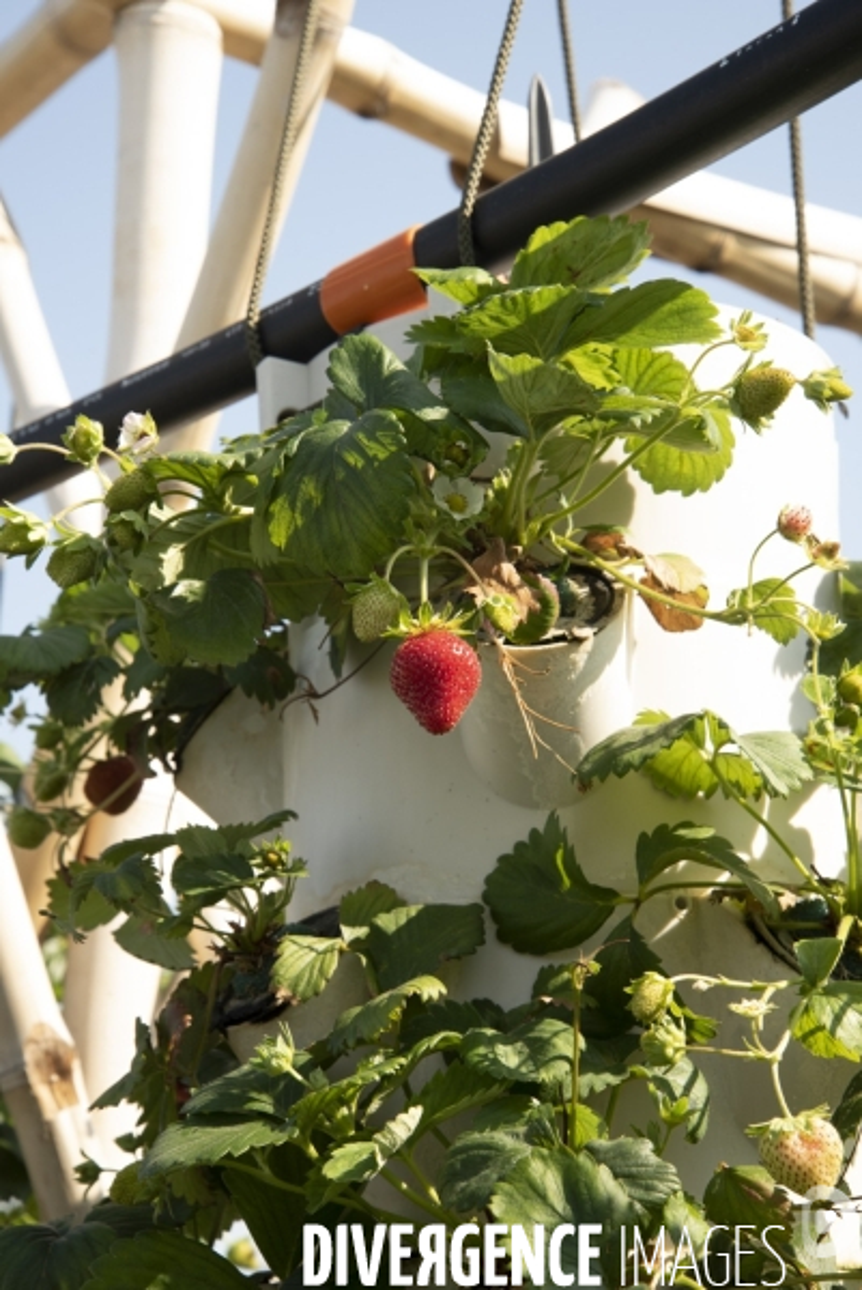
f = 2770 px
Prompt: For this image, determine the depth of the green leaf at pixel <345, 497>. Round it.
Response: 0.93 m

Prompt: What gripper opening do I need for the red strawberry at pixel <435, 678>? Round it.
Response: 0.03 m

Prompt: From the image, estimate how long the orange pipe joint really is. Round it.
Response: 0.04 m

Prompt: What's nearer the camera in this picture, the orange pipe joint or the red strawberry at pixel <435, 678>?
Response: the red strawberry

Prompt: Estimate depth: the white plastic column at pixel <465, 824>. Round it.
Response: 1.02 m

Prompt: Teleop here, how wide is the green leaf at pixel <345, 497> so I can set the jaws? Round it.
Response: 0.06 m

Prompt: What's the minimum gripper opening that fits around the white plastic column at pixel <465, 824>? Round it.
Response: 0.23 m

